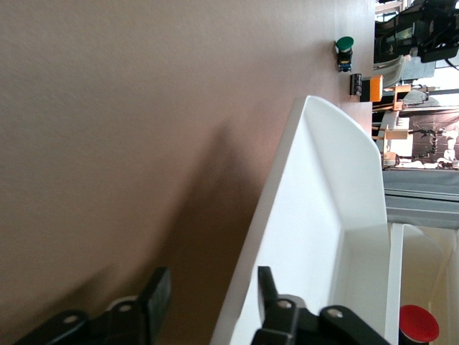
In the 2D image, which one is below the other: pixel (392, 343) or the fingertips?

Pixel (392, 343).

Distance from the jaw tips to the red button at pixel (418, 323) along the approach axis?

Roughly 11.5 centimetres.

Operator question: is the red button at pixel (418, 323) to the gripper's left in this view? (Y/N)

N.

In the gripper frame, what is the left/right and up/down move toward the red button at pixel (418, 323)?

20.5 centimetres to the right, 10.3 centimetres down.

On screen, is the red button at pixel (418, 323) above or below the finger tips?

Below.

